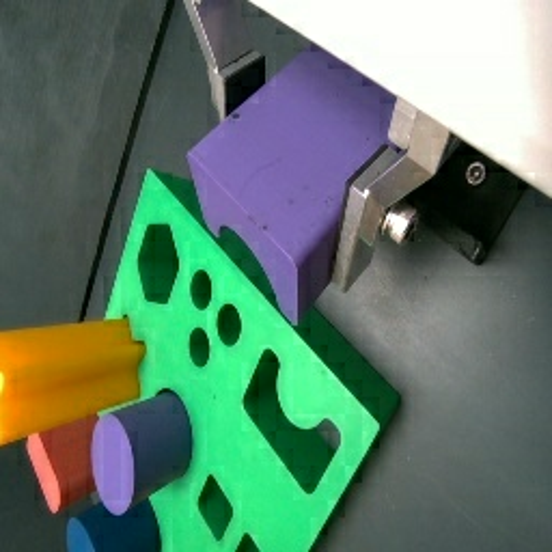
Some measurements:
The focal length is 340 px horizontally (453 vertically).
### How far away from the viewer does the surface at column 93, row 499 sit? In cm, please.
Somewhere near 41.4 cm.

### Report the depth value at the surface at column 229, row 104. In cm, please.
15.2 cm, roughly.

### Camera-to-surface at column 387, row 481 range? In cm, please.
I'd estimate 22.0 cm.

